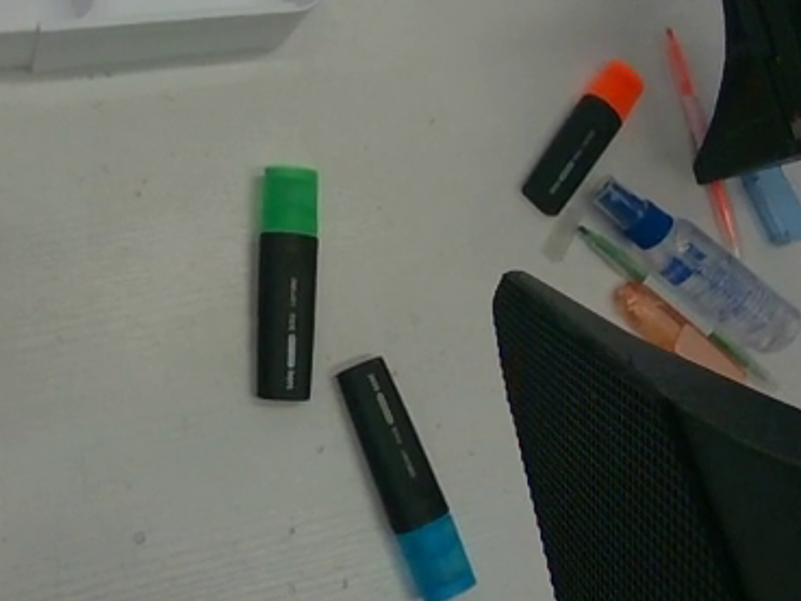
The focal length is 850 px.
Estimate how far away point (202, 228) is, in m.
0.384
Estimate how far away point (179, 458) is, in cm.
35.2
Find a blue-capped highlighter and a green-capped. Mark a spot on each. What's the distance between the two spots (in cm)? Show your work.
Blue-capped highlighter: at (415, 504), depth ~ 36.3 cm
Green-capped: at (289, 187), depth ~ 38.7 cm
Offset in the image plane ~ 14.7 cm
Depth offset = 38.7 - 36.3 = 2.4 cm
Total distance = sqrt(offset in the image plane**2 + depth offset**2) = sqrt(14.7**2 + 2.4**2) = 14.9 cm
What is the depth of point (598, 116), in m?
0.462
